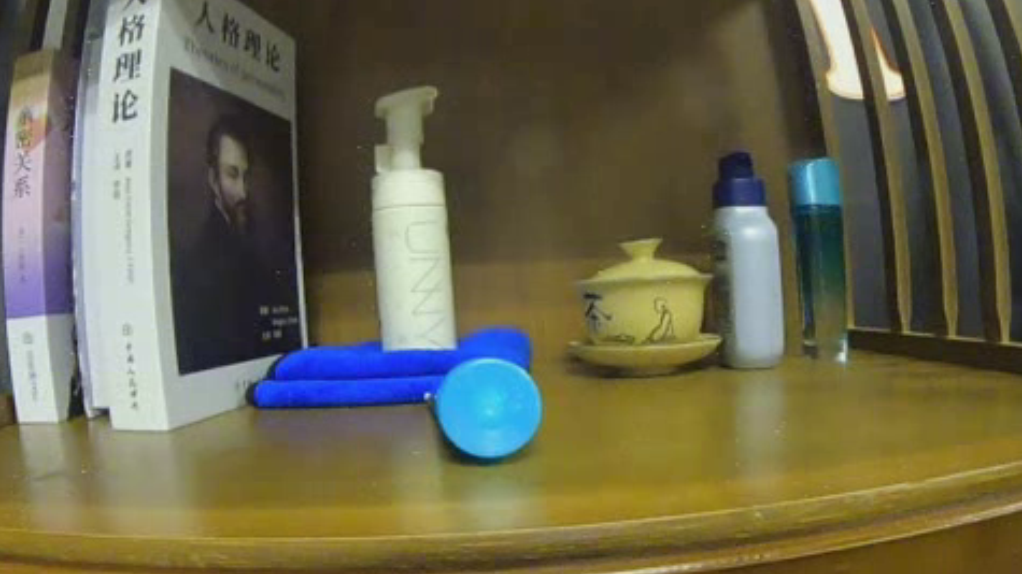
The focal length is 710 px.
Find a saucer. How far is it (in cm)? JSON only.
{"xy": [627, 357], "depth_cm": 37.6}
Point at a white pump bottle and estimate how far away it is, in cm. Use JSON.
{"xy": [407, 185], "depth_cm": 38.1}
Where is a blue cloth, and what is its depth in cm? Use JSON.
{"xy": [349, 372], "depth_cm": 35.3}
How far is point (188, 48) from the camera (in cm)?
29.5
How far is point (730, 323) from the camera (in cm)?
38.6
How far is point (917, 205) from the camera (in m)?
0.364
